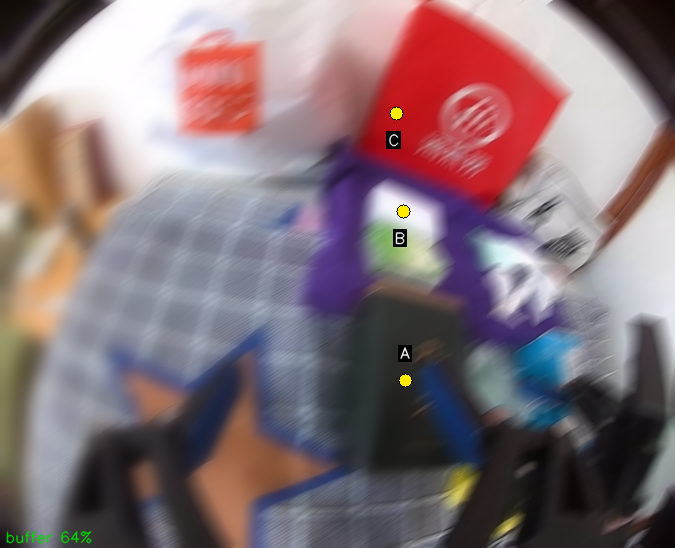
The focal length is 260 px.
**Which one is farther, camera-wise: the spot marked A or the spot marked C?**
spot marked C

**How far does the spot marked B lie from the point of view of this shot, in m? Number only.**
0.260

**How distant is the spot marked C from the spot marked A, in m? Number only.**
0.291

